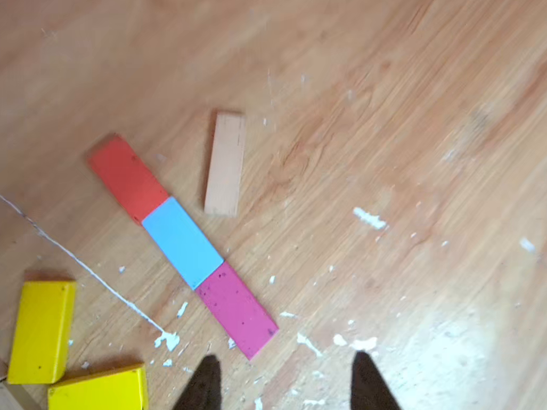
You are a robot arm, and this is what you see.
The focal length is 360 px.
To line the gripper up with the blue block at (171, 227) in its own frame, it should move 0.083 m to the left and 0.066 m down.
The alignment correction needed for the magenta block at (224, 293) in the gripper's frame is 0.043 m to the left and 0.101 m down.
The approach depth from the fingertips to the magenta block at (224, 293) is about 0.127 m.
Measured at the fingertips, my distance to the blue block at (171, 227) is 0.186 m.
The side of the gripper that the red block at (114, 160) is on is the left.
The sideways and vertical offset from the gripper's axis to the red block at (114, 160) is 0.129 m to the left and 0.029 m down.
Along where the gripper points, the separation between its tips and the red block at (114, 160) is 0.181 m.
